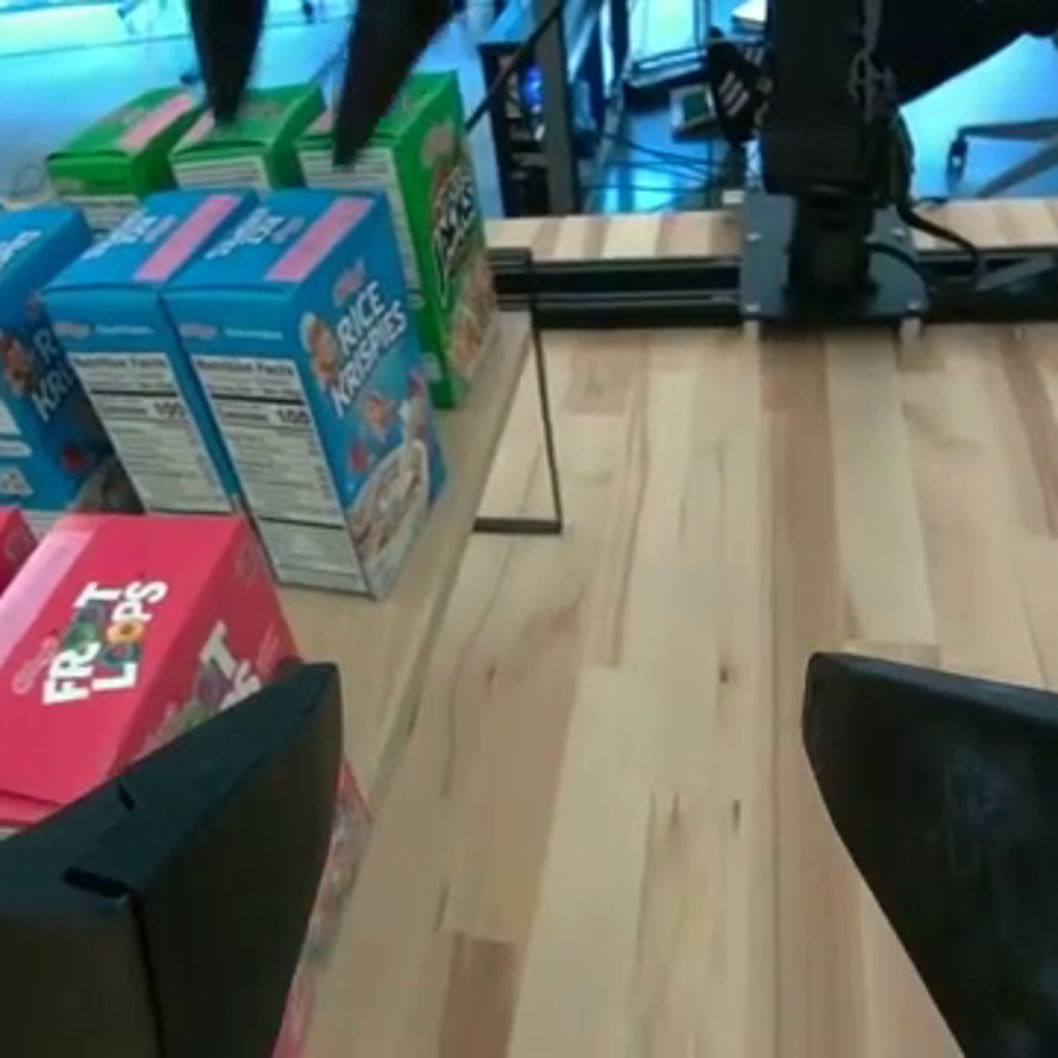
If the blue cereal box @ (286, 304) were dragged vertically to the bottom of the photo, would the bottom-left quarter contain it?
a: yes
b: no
a
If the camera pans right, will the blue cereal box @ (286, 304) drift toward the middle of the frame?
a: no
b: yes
a
